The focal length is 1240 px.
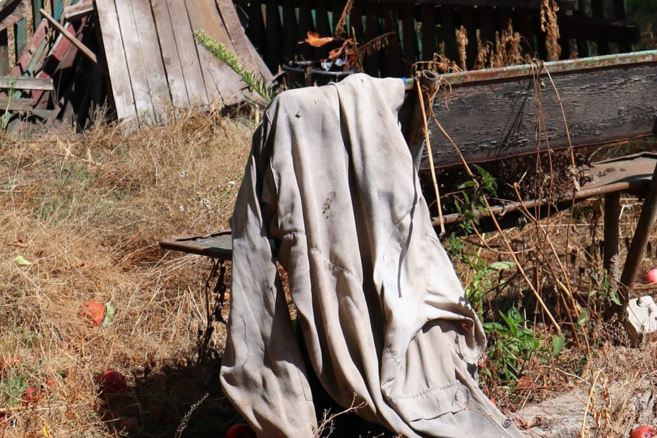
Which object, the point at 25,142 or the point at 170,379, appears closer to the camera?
the point at 170,379

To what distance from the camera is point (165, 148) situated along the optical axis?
6512 mm

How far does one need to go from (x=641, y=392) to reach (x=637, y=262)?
0.62 m

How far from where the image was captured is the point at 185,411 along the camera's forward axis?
157 inches

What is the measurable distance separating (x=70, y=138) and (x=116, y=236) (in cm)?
196

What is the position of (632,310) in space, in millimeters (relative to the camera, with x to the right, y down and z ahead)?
(1053, 318, 4248)

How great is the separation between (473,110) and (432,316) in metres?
0.64

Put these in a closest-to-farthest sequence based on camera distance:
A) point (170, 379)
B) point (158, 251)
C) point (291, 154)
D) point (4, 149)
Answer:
point (291, 154), point (170, 379), point (158, 251), point (4, 149)

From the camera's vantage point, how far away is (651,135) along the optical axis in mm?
3972

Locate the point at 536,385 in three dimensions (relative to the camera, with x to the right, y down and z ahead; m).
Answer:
(0.66, 0.53, 3.93)

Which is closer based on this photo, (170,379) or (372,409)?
(372,409)

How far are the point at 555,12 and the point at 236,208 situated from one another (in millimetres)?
2131

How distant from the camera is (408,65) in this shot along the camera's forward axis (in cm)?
714

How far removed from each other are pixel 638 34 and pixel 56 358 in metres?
3.05

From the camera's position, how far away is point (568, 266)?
171 inches

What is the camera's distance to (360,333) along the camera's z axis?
3.24 meters

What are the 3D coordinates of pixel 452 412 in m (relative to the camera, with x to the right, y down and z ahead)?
(0.34, 0.52, 3.38)

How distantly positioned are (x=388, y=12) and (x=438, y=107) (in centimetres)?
382

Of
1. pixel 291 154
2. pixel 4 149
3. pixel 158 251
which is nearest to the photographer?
pixel 291 154

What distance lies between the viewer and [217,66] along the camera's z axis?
7655 mm

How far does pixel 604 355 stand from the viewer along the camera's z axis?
4.10m

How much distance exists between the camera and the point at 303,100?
3183 mm

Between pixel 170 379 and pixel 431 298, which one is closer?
pixel 431 298
